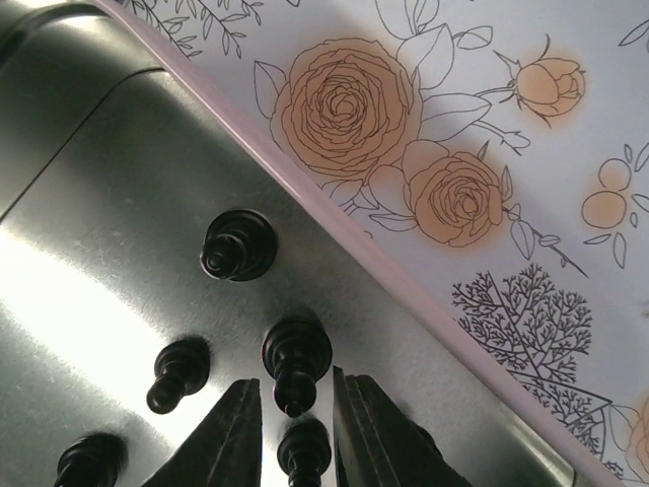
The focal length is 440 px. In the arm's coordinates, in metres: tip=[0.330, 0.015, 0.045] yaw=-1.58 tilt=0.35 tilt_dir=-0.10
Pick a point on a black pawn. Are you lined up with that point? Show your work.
Black pawn: at (183, 362)
Spot straight below the gripper: (305, 395)
Gap right in the picture ≈ -0.033 m
Gap up in the picture ≈ 0.001 m
Picture right, in the arm's axes = (cos(yaw), sin(yaw)) = (cos(-1.58), sin(-1.58)) = (-0.009, -1.000)
Picture up, in the arm's axes = (-sin(yaw), cos(yaw)) = (1.000, -0.009)
Move = gap right × picture right + gap up × picture up = -0.033 × (-0.009, -1.000) + 0.001 × (1.000, -0.009) = (0.001, 0.033) m
New position = tip + move = (0.330, 0.015) + (0.001, 0.033) = (0.331, 0.048) m
Distance to move = √(0.001² + 0.033²) = 0.033 m
Lined up (within 0.02 m)? 0.033 ≥ 0.02, so no
